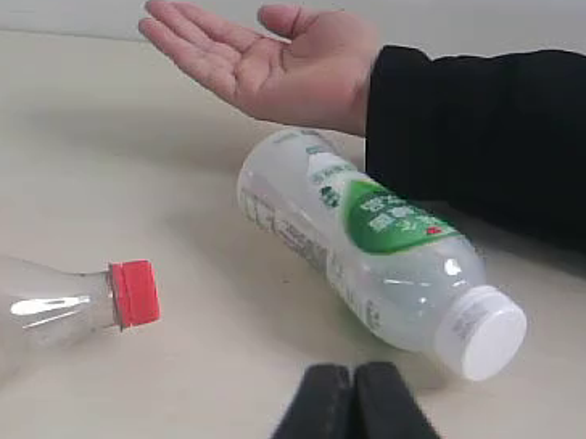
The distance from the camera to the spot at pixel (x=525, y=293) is 17.1in.
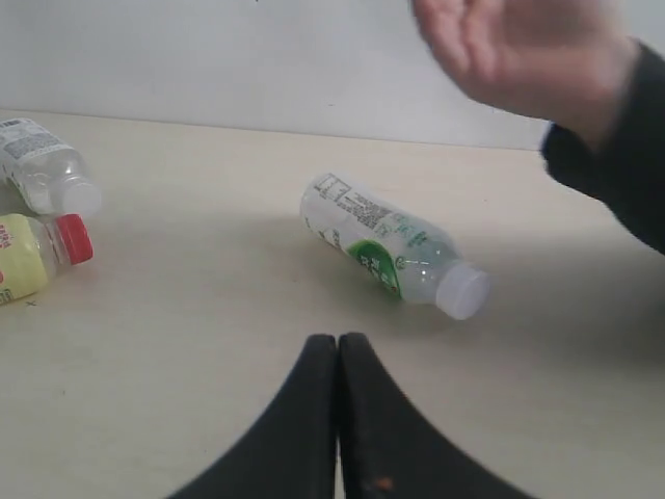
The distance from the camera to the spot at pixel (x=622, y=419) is 13.2in.
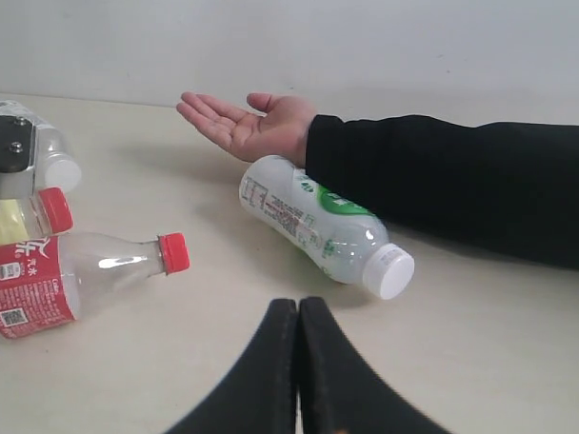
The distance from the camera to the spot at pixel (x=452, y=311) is 15.2in.
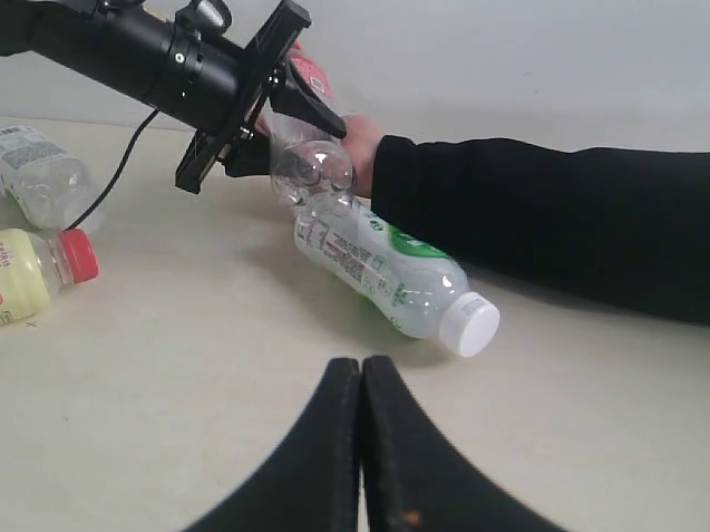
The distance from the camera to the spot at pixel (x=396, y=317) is 14.5in.
